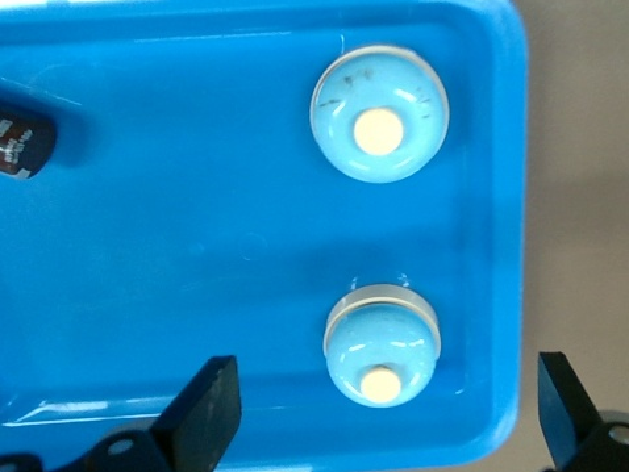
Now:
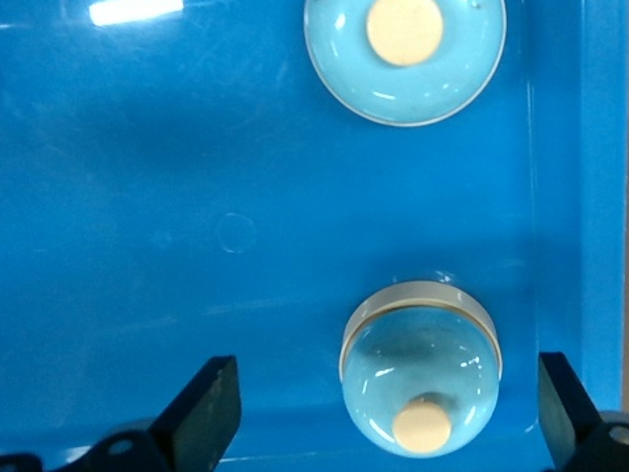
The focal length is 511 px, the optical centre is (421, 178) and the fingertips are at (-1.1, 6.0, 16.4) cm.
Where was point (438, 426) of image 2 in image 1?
[392, 385]
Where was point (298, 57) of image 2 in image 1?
[304, 129]
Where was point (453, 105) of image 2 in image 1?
[409, 172]
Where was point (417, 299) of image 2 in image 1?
[380, 297]
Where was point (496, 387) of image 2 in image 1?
[435, 359]
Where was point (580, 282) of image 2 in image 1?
[491, 287]
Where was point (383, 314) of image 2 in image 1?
[356, 308]
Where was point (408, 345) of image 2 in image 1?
[373, 330]
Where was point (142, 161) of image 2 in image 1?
[186, 194]
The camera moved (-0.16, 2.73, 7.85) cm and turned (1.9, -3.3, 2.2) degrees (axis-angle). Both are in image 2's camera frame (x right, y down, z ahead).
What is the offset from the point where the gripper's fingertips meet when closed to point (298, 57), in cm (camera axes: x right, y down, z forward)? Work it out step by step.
In image 1: (304, 129)
Lens distortion: small
With the camera's turn undone = (304, 129) rotated by (-1.9, 3.3, -2.2) degrees = (333, 150)
Shift in y = 150 − 57 = 93 px
Pixels from centre = 150 − 178 = -28 px
Depth = (focal length × move down − pixels from centre × move ahead) / shift = (511 × 2.73 − (-28) × 7.85) / 93 = (1395.03 − (-219.8)) / 93 = 1614.83 / 93 = 17.4 cm
Right of the camera = (x − centre x) × depth / focal length = (298 − 421) × 17.4 / 511 = -4.2 cm
Down from the camera = (y − centre y) × depth / focal length = (57 − 178) × 17.4 / 511 = -4.1 cm
From the fingertips = (right, down, depth) − fingertips = (-4.2, -4.1, 17.4) − (-1.1, 6.0, 16.4) = (-3.1, -10.1, 1.0) cm
Is that point where the fingertips would close? no
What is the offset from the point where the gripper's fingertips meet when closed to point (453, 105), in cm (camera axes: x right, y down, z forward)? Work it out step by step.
In image 1: (409, 172)
Lens distortion: small
With the camera's turn undone = (409, 172) rotated by (-1.9, 3.3, -2.2) degrees = (439, 189)
Shift in y = 189 − 105 = 84 px
Pixels from centre = 189 − 178 = 11 px
Depth = (focal length × move down − pixels from centre × move ahead) / shift = (511 × 2.73 − 11 × 7.85) / 84 = (1395.03 − 86.35) / 84 = 1308.68 / 84 = 15.6 cm
Right of the camera = (x − centre x) × depth / focal length = (453 − 421) × 15.6 / 511 = 1.0 cm
Down from the camera = (y − centre y) × depth / focal length = (105 − 178) × 15.6 / 511 = -2.2 cm
From the fingertips = (right, down, depth) − fingertips = (1.0, -2.2, 15.6) − (-1.1, 6.0, 16.4) = (2.1, -8.2, -0.8) cm
Is that point where the fingertips would close? no
